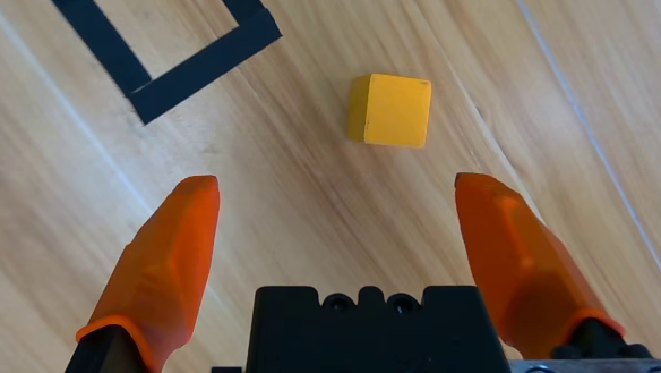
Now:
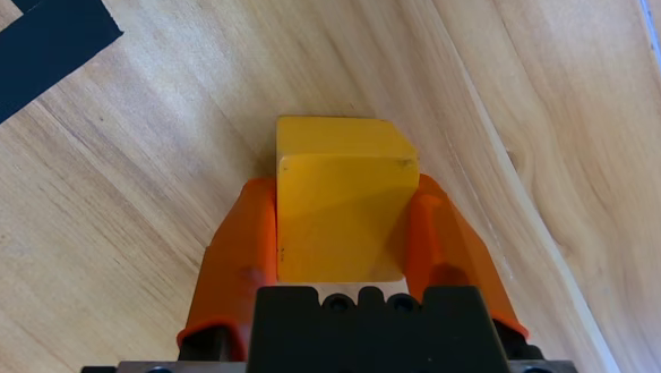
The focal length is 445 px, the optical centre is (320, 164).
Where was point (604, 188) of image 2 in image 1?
[536, 133]
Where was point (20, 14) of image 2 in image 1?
[237, 24]
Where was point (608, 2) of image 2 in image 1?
[517, 28]
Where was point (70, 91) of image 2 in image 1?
[253, 62]
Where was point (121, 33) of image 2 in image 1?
[281, 35]
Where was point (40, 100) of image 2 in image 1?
[238, 66]
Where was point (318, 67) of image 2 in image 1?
[374, 56]
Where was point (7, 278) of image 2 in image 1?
[202, 169]
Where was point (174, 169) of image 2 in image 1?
[300, 107]
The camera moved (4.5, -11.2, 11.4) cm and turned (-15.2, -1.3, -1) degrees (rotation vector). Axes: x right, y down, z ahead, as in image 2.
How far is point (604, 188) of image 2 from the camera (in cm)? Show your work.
Match in image 1: (536, 133)
Lens distortion: small
Corrected for the turn = (536, 133) rotated by (15.2, 1.3, 1) degrees = (563, 12)
Disparity in y = 12 - 188 = -176 px
Pixels from centre = 12 - 164 = -152 px
Depth = (focal length × move down - pixels from centre × move ahead) / disparity = (445 × (-11.2) - (-152) × 11.4) / (-176) = (-4984 - (-1732.8)) / (-176) = -3251.2 / (-176) = 18.5 cm
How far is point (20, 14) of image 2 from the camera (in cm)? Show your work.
Match in image 1: (237, 24)
Lens distortion: small
Corrected for the turn = (237, 24) rotated by (15.2, 1.3, 1) degrees = (241, -122)
Disparity in x = 241 - 20 = 221 px
Pixels from centre = 241 - 320 = -79 px
Depth = (focal length × move right - pixels from centre × move ahead) / disparity = (445 × 4.5 - (-79) × 11.4) / 221 = (2002.5 - (-900.6)) / 221 = 2903.1 / 221 = 13.1 cm
